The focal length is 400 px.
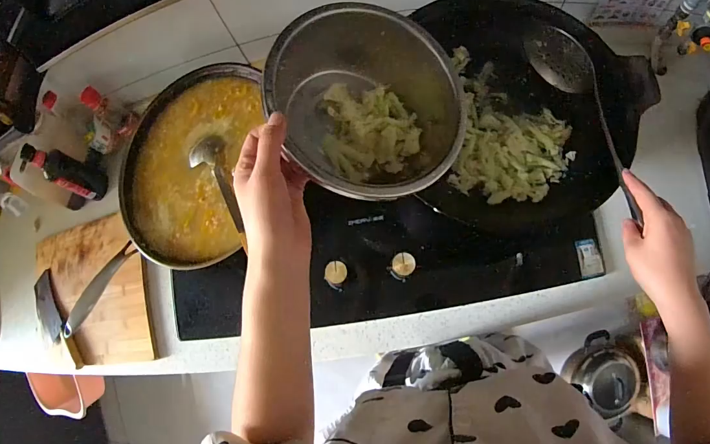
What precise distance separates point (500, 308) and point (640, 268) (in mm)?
314

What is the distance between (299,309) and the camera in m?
0.333

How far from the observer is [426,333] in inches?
23.53

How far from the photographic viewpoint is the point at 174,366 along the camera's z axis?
2.063ft

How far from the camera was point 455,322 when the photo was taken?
59.1 cm

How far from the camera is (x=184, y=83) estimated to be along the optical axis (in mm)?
591

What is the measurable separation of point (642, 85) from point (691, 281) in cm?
30.2

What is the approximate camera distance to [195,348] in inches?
25.26

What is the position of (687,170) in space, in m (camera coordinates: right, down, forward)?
(0.653, -0.109, 0.581)

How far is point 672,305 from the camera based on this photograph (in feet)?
0.837

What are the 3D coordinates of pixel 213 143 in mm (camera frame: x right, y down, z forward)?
(-216, -114, 563)

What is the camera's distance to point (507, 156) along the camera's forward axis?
0.514m

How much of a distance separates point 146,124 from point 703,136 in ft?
3.298

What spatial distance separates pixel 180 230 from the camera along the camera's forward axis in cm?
53.8

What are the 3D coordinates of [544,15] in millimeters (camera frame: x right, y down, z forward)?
(267, -315, 488)
